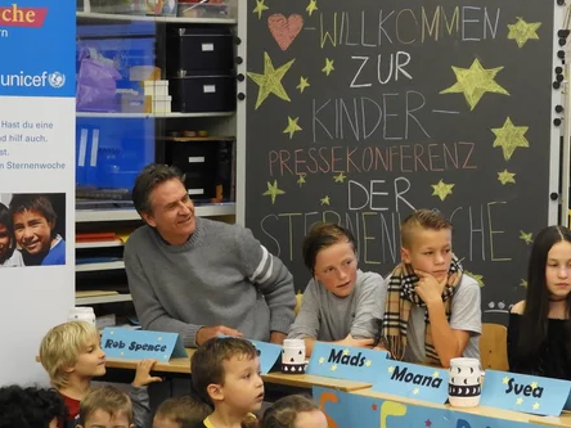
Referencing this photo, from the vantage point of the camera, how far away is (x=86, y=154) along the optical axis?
18.8 feet

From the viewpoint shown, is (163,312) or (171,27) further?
(171,27)

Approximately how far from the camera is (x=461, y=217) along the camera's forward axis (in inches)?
209

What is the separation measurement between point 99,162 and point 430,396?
9.58 feet

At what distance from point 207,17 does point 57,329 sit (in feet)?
7.77

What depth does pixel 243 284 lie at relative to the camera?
4.29 metres

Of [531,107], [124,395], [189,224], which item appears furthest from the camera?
[531,107]

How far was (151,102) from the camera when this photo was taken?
226 inches

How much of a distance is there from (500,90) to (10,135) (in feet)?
6.84

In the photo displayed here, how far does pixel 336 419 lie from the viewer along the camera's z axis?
11.1 feet

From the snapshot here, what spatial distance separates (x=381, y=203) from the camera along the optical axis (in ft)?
17.8

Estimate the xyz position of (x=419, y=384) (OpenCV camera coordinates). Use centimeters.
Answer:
(35, 44, 325)

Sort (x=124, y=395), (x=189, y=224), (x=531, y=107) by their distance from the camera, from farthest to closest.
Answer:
(x=531, y=107), (x=189, y=224), (x=124, y=395)

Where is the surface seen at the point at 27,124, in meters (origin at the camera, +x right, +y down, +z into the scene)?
(-0.85, -0.29, 4.23)

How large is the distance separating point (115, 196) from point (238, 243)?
1533 millimetres

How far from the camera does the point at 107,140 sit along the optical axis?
5.78 metres

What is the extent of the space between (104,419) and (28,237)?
1.16 m

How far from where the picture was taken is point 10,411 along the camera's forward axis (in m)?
3.17

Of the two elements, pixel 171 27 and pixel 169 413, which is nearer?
pixel 169 413

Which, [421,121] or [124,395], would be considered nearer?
[124,395]

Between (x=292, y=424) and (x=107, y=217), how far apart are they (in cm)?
267

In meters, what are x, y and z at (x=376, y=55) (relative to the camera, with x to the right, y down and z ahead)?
(0.39, -0.68, 5.43)

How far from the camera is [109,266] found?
5538 mm
